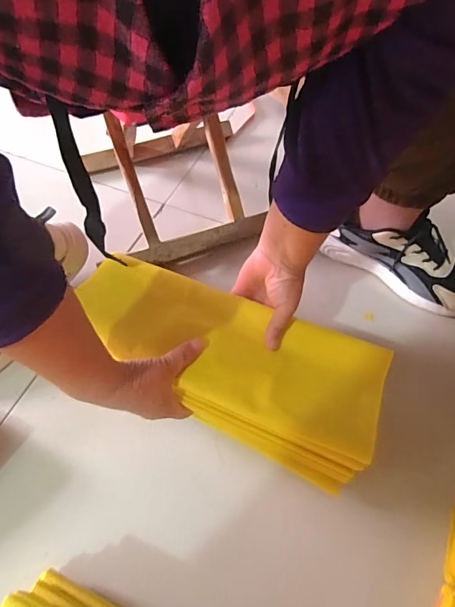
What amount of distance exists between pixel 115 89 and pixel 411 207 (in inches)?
15.94

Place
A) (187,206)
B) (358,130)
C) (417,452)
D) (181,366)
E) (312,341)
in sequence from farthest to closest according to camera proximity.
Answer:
1. (187,206)
2. (417,452)
3. (312,341)
4. (181,366)
5. (358,130)

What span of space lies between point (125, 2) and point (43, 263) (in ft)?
0.585

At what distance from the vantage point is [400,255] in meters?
0.523

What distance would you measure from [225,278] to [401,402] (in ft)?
1.009

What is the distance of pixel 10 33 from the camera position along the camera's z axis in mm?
162

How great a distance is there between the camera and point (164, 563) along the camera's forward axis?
1.343 feet

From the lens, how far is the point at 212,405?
41.0cm

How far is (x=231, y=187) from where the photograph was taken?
0.596 metres

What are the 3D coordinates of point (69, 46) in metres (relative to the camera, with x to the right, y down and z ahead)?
(-0.069, -0.113, 0.172)

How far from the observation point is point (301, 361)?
43.6 centimetres

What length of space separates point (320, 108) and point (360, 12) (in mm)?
104

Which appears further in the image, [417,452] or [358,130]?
[417,452]

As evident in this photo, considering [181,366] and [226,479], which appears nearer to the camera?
[181,366]

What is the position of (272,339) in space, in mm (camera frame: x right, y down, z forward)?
(51, 40, 442)

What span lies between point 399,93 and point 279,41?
0.370 ft

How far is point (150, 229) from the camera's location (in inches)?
22.76

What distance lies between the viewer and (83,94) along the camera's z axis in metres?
0.201

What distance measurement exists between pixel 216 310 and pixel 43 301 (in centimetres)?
22.4

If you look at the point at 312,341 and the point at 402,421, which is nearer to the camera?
the point at 312,341

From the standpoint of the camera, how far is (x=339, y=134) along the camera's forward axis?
11.64 inches

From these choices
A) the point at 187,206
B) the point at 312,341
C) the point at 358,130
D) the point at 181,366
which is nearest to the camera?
the point at 358,130

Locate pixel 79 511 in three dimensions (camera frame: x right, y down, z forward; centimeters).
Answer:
(-16.5, 23.1, 43.8)
